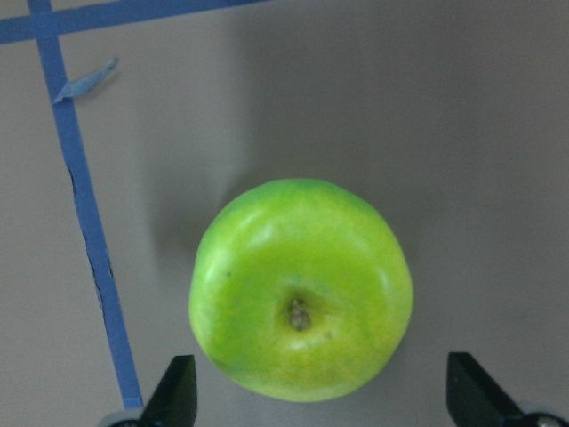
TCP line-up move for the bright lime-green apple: left 0.3 inches, up 1.3 inches
